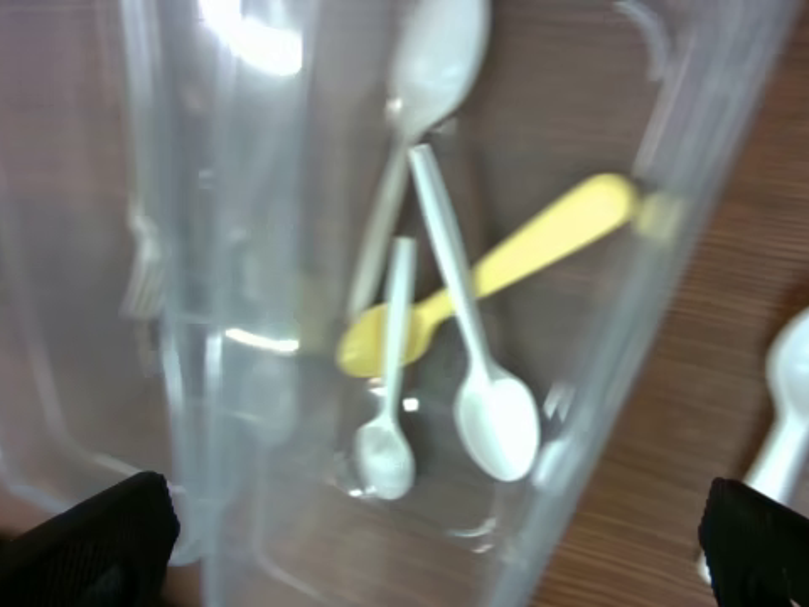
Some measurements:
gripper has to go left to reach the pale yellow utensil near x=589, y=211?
No.
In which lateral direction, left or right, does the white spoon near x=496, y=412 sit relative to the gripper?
right
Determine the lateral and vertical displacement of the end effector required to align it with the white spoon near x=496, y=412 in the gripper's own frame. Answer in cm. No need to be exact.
right 3 / down 9
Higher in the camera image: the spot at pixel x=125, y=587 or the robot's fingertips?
The robot's fingertips.
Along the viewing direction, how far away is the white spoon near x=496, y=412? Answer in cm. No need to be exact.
27
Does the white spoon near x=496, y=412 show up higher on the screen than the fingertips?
Yes.
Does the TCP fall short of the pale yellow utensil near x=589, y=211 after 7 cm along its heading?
Yes.
